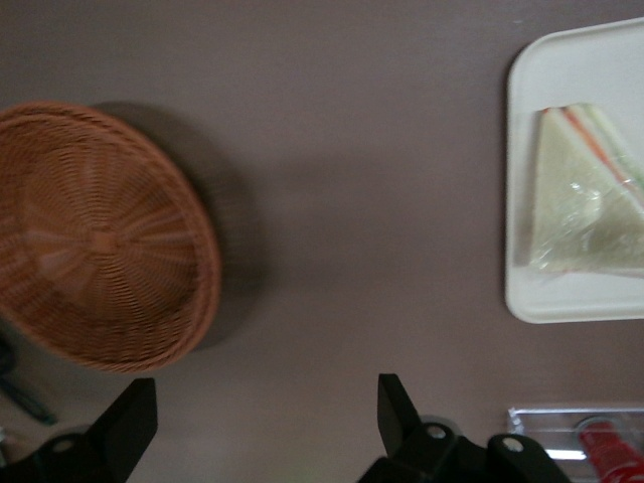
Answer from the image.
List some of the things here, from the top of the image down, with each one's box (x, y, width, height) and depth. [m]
1. white tray: [506, 18, 138, 305]; 0.318 m
2. brown wicker basket: [0, 103, 221, 269]; 0.440 m
3. wrapped triangle sandwich: [529, 104, 115, 172]; 0.359 m
4. clear plastic container: [507, 406, 137, 77]; 0.453 m
5. red bottle: [578, 418, 66, 65]; 0.393 m

